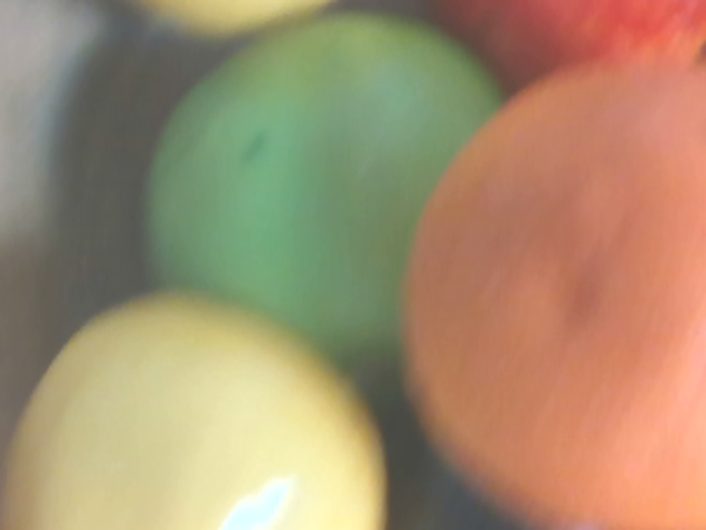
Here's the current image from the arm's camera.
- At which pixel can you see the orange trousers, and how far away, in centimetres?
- This photo doesn't show any orange trousers.
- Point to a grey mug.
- The camera can't see the grey mug from here.
- What is the distance between the camera and the spot at (301, 113) in centimetres? No need to be exact.
- Estimated at 26cm.
- Estimate depth: the green apple @ (317, 181). Use centimetres. No need to be exact.
- Depth: 26cm.
